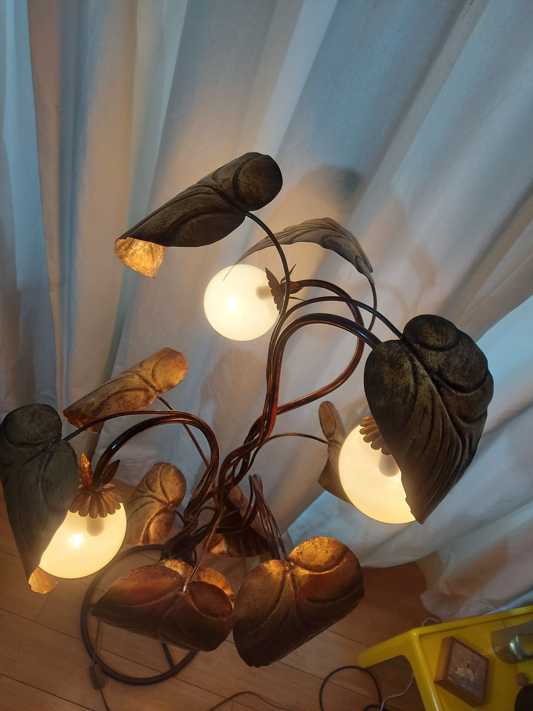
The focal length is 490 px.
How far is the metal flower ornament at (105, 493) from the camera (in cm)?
63.0
